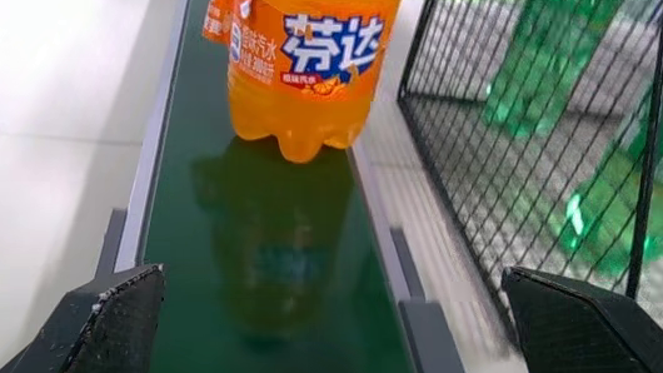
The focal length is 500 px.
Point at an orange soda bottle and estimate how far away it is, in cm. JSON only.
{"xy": [317, 3], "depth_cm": 17.3}
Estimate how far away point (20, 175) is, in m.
0.293
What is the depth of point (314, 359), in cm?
15.3
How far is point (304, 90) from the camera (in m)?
0.199
